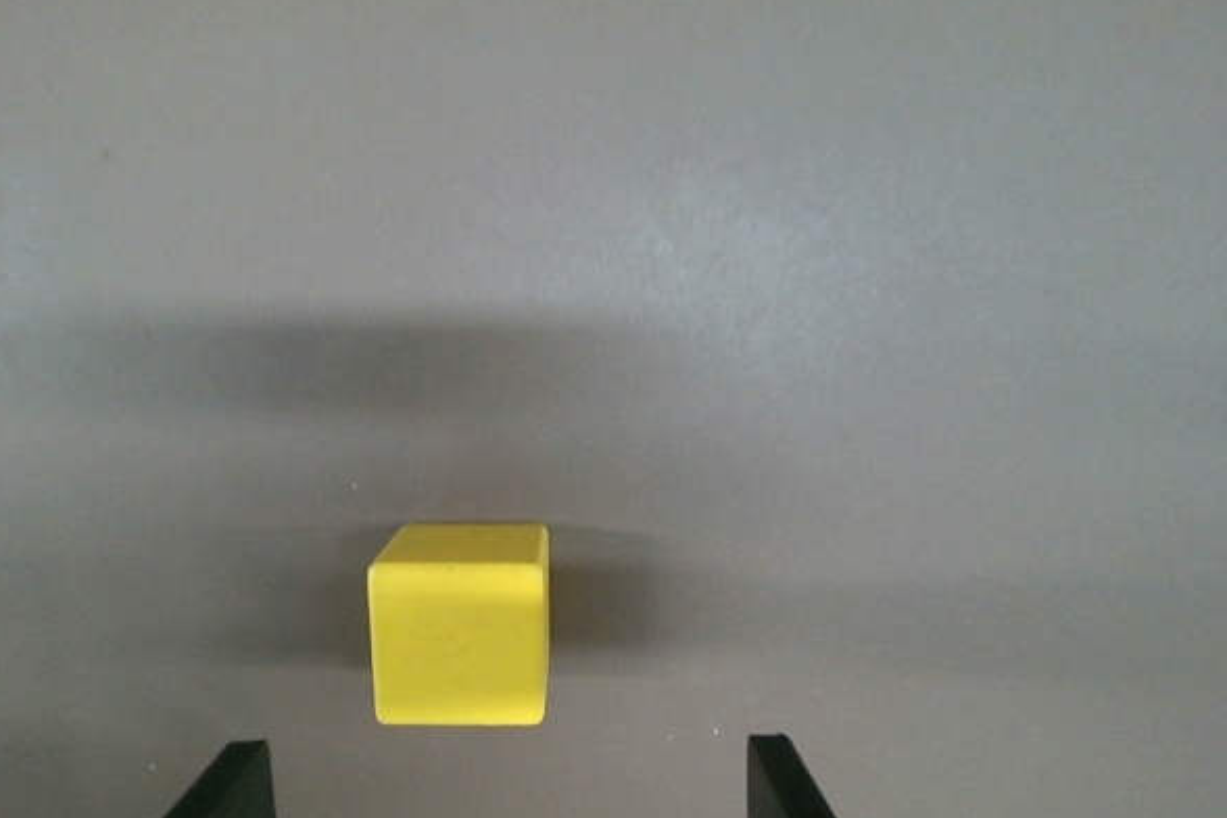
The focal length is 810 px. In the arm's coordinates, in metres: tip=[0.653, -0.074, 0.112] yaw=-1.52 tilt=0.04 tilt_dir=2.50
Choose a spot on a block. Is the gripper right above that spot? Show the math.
Block: at (460, 624)
Spot straight below the gripper: (531, 626)
Gap right in the image ≈ -0.021 m
Gap up in the image ≈ 0.000 m
Image right, in the arm's axes = (cos(yaw), sin(yaw)) = (cos(-1.52), sin(-1.52)) = (0.051, -0.999)
Image up, in the arm's axes = (-sin(yaw), cos(yaw)) = (0.999, 0.051)
Move = gap right · image right + gap up · image up = -0.021 · (0.051, -0.999) + 0.000 · (0.999, 0.051) = (-0.001, 0.021) m
Target = tip + move = (0.653, -0.074) + (-0.001, 0.021) = (0.652, -0.053) m
Distance to move = √((-0.001)² + 0.021²) = 0.021 m
Lined up (within 0.02 m)? 0.021 ≥ 0.02, so no
